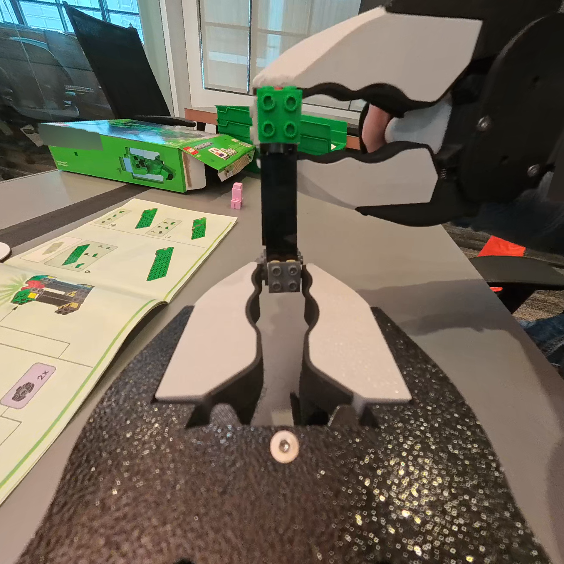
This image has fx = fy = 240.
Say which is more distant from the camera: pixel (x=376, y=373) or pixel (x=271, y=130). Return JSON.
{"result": "pixel (x=271, y=130)"}
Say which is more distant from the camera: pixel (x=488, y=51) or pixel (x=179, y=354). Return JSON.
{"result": "pixel (x=488, y=51)"}
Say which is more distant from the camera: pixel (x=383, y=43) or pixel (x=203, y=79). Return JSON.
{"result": "pixel (x=203, y=79)"}
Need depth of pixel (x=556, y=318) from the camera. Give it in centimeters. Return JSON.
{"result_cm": 28.5}
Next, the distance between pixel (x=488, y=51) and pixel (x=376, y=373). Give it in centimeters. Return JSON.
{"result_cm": 13.8}
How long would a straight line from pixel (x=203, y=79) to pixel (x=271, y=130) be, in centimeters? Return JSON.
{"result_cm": 470.0}
